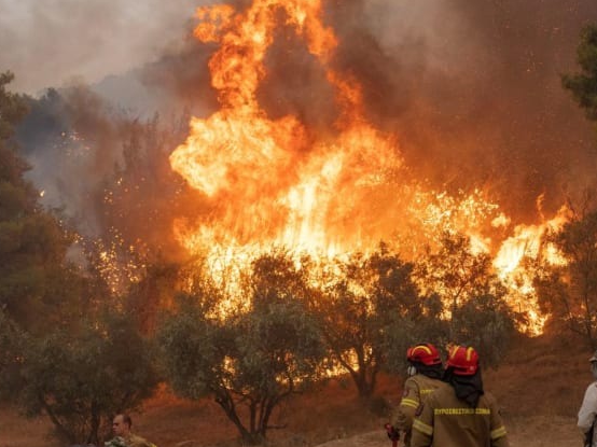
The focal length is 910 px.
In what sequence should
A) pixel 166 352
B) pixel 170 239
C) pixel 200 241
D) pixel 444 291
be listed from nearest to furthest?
pixel 166 352 < pixel 444 291 < pixel 200 241 < pixel 170 239

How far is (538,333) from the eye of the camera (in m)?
43.5

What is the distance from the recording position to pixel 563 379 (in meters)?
36.3

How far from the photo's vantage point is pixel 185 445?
3409cm

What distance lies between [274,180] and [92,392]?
19.3m

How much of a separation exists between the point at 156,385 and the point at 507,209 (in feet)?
81.9

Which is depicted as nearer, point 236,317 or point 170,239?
point 236,317

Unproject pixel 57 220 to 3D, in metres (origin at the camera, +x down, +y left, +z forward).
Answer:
(-0.21, 17.28, 66.39)

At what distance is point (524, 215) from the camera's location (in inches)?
2023

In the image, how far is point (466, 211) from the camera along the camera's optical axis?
50753 millimetres

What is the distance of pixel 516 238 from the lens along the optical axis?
4791 cm

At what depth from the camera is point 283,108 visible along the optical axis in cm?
5181

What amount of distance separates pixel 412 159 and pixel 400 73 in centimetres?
607

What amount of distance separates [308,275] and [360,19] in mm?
21938

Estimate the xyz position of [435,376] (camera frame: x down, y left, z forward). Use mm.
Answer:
(1554, -1396, 9177)

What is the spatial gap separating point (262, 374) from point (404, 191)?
23.0 metres

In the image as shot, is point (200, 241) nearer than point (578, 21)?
Yes

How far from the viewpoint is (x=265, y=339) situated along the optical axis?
3174cm

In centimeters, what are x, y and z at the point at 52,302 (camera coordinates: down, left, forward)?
(454, 1416, 5302)

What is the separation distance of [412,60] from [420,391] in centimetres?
5064

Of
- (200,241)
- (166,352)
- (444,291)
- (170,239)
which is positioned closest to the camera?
(166,352)

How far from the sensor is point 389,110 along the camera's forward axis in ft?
182

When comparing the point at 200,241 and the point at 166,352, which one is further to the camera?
the point at 200,241
